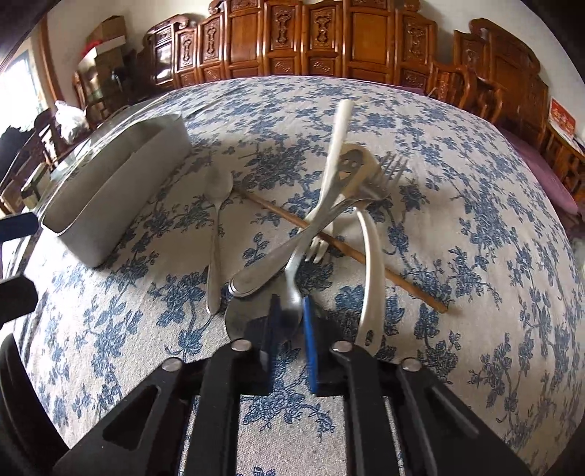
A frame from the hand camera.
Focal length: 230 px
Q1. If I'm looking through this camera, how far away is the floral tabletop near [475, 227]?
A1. 15.9 cm

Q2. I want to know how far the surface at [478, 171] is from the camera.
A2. 21.4 cm

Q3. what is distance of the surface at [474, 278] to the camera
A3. 13.1 cm

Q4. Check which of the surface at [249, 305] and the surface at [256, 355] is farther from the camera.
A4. the surface at [249, 305]

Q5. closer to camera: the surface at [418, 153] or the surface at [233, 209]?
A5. the surface at [233, 209]

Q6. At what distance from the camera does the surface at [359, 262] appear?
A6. 14.8 cm

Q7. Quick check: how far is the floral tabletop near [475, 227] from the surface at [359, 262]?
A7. 13.2 cm

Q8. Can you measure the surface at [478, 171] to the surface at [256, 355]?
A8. 33.4 cm

